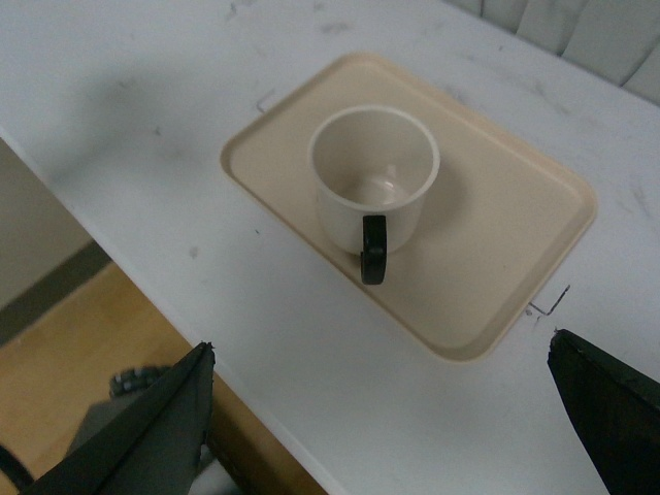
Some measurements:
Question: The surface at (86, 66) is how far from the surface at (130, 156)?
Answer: Approx. 15.6 centimeters

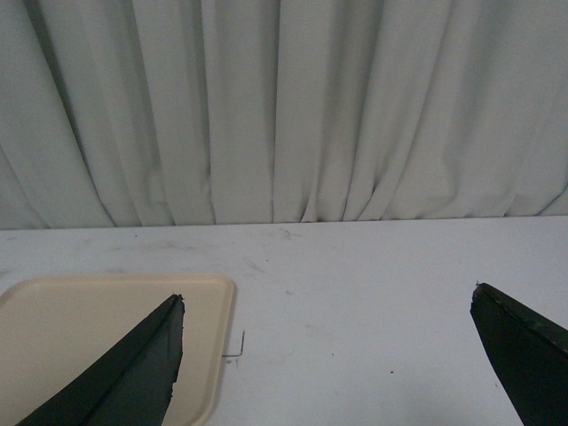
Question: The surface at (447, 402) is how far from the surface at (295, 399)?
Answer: Approx. 14.9 centimeters

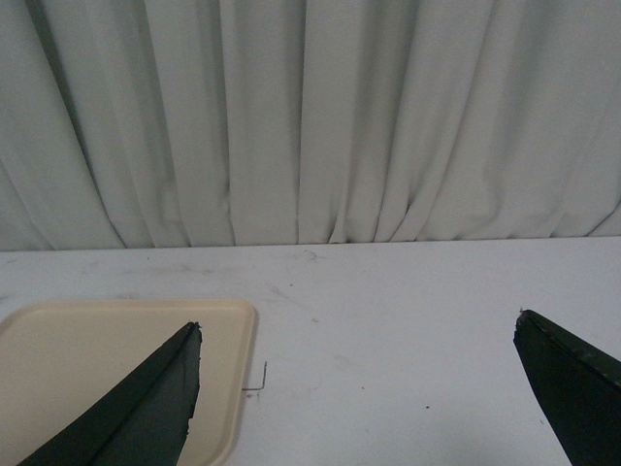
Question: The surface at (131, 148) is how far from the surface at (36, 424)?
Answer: Approx. 32.0 centimeters

